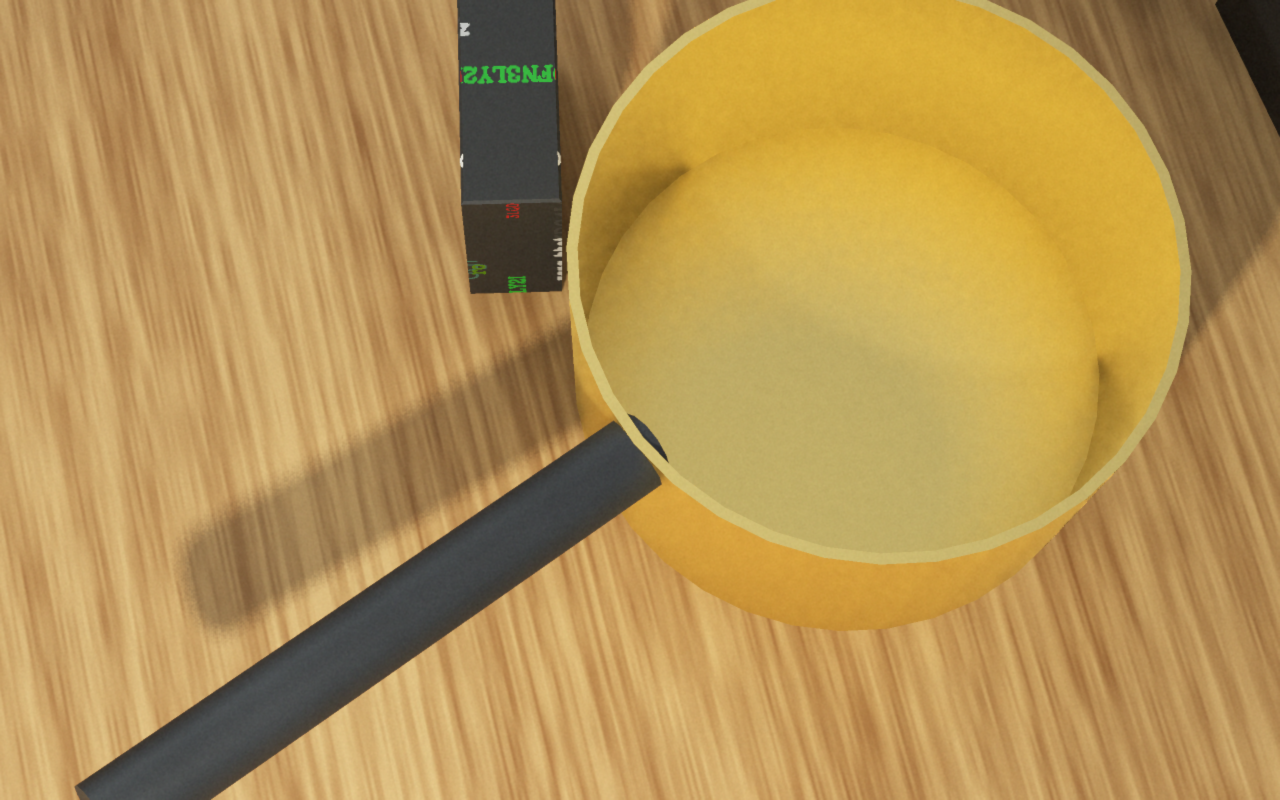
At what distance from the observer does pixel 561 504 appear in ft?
2.04

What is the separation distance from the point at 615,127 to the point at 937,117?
127mm

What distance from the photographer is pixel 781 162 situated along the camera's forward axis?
0.76m

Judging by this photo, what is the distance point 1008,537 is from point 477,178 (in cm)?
18.0

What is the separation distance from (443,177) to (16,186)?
0.438ft

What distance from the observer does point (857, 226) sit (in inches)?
29.52

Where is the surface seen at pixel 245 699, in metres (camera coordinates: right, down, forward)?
(-0.096, 0.073, 0.585)

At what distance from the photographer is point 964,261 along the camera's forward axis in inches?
29.42

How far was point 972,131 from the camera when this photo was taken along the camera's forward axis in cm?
73.8

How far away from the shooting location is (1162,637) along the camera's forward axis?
71.7 cm

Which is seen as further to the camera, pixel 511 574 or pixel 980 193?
pixel 980 193

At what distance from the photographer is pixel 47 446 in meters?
0.72

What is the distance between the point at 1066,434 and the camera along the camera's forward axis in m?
0.73

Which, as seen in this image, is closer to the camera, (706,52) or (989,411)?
(706,52)

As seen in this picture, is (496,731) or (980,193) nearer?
(496,731)

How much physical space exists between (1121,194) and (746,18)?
12.0 cm

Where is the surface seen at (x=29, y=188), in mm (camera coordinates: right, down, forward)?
(-191, -66, 749)
